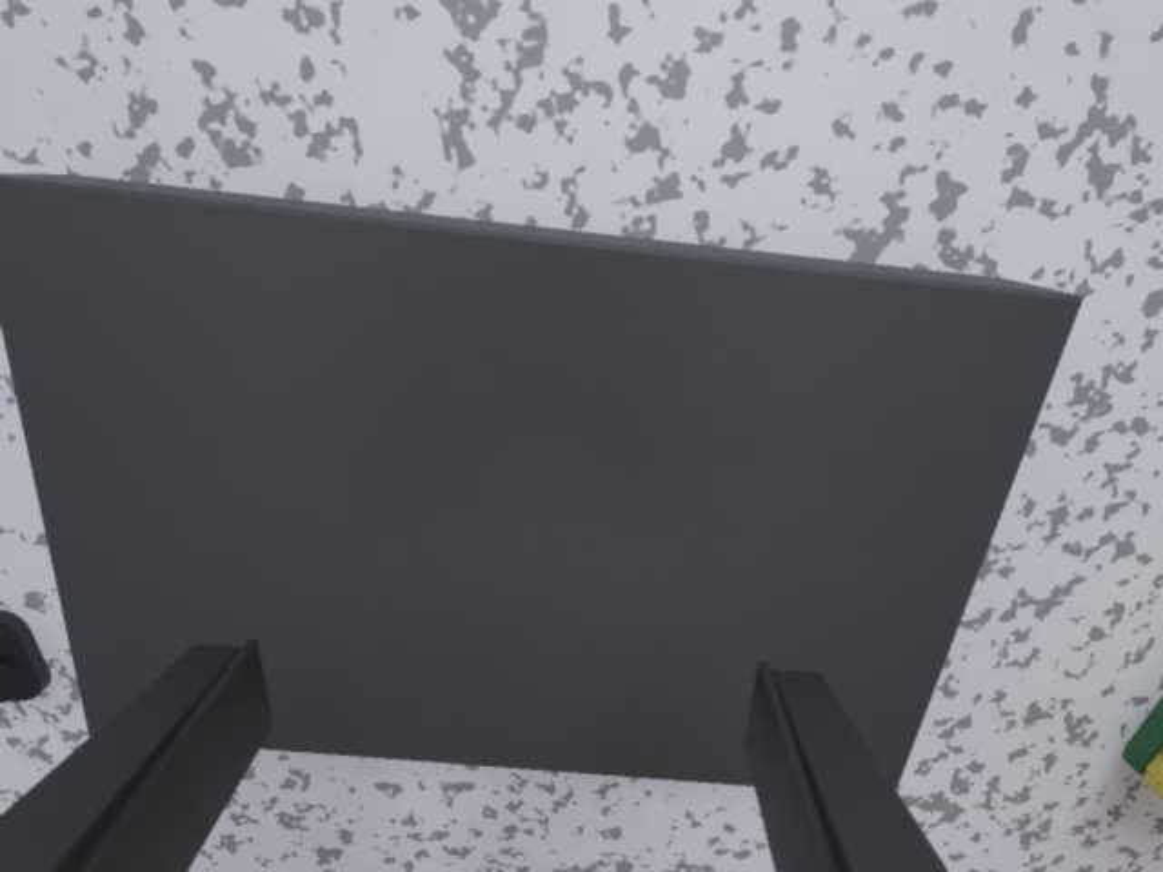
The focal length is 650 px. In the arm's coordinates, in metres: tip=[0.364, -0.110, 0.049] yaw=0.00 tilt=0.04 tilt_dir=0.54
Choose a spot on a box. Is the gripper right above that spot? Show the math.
Box: pixel (507, 469)
Spot straight below the gripper: (526, 556)
Offset right in the image ≈ -0.003 m
Offset up in the image ≈ 0.018 m
Image right, in the arm's axes = (cos(yaw), sin(yaw)) = (cos(0.00), sin(0.00)) = (1.000, 0.000)
Image up, in the arm's axes = (-sin(yaw), cos(yaw)) = (0.000, 1.000)
Move = offset right · image right + offset up · image up = -0.003 · (1.000, 0.000) + 0.018 · (0.000, 1.000) = (-0.003, 0.018) m
Goal = tip + move = (0.364, -0.110) + (-0.003, 0.018) = (0.361, -0.092) m
Distance to move = √((-0.003)² + 0.018²) = 0.018 m
Lined up (within 0.02 m)? 0.018 < 0.02, so yes
